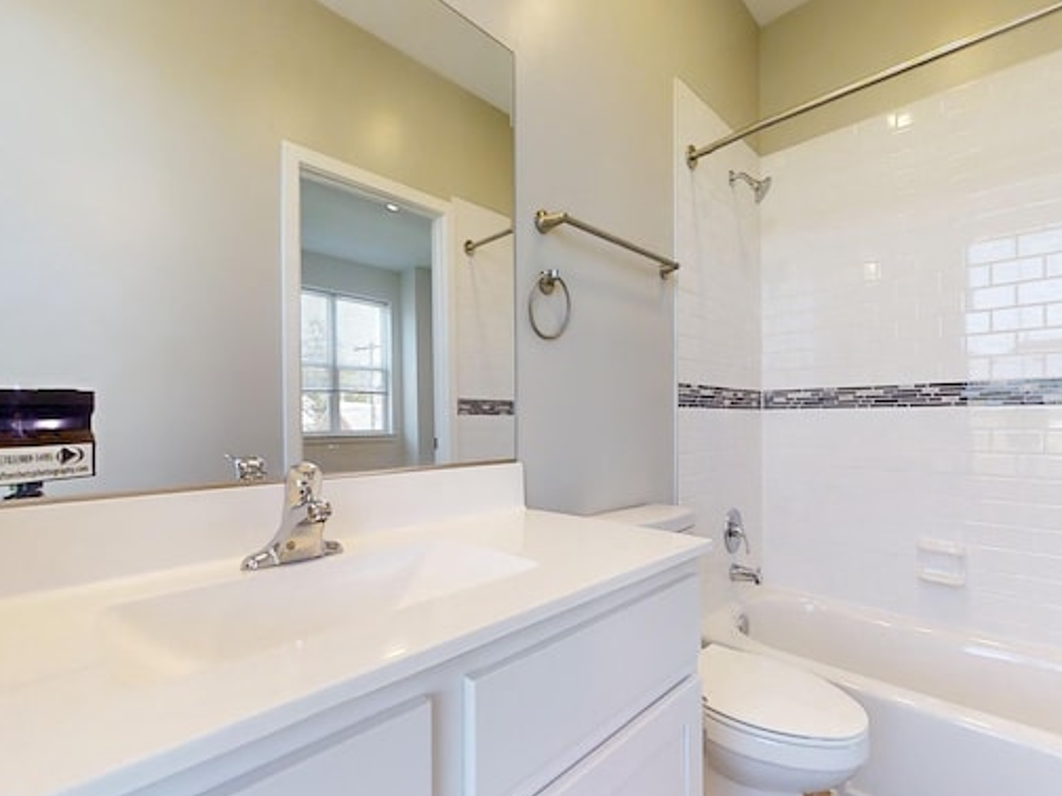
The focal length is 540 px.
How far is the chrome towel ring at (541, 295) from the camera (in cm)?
139.8
